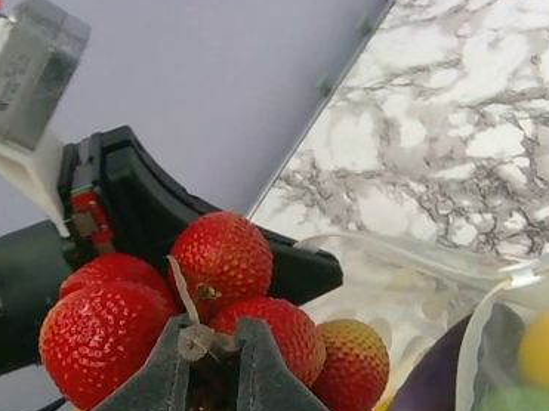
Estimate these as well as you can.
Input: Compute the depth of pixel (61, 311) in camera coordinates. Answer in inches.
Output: approx. 5.9 inches
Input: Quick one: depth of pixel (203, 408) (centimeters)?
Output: approx. 11.4 centimeters
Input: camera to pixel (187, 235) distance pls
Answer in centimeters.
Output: approx. 18.4 centimeters
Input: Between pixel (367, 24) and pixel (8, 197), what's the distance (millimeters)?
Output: approx. 534 millimeters
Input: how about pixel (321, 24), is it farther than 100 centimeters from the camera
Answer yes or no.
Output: no
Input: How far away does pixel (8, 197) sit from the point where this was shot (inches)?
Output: approx. 25.1 inches
